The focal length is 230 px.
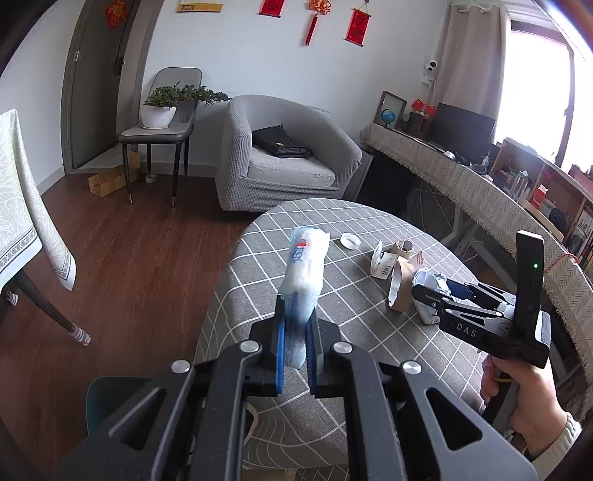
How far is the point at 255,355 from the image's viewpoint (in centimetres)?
7.5

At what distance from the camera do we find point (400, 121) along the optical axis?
1530 mm

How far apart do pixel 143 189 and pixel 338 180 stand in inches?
49.47

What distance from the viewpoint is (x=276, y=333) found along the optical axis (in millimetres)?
88

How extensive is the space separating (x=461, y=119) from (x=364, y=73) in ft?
2.60

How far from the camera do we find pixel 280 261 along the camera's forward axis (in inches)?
10.90

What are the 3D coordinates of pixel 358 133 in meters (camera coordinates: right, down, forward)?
(0.510, -0.887, 1.607)

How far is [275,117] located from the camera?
132.4 centimetres

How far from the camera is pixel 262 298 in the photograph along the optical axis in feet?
0.73

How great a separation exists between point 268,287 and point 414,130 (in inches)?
72.64

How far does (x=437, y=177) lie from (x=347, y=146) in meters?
0.52

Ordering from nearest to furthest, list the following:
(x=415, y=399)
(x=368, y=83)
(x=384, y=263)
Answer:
1. (x=415, y=399)
2. (x=384, y=263)
3. (x=368, y=83)

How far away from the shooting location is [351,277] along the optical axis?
0.939 ft

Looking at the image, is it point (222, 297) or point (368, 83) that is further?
point (368, 83)

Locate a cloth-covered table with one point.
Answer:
(22,207)

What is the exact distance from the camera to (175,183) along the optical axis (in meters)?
1.13

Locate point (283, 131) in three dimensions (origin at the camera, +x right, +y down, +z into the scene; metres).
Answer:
(-0.074, -0.735, 1.347)

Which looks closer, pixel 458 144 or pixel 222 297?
pixel 222 297
